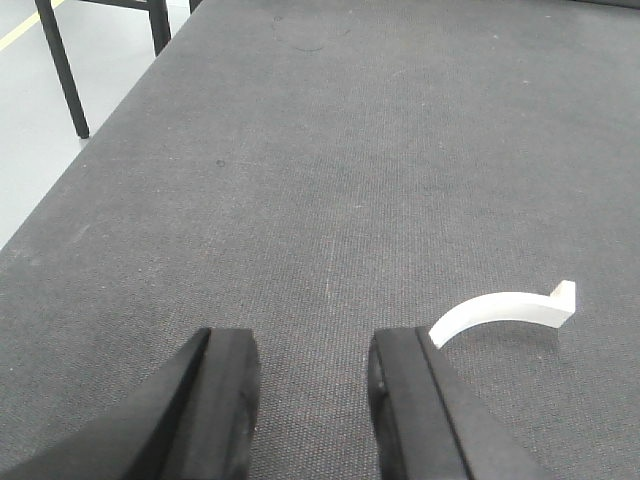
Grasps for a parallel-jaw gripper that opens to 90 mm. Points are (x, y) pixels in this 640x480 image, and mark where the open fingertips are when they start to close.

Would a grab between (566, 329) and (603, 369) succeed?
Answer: No

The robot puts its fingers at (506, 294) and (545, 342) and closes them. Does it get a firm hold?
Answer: Yes

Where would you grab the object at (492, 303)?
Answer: [[454, 289], [489, 355]]

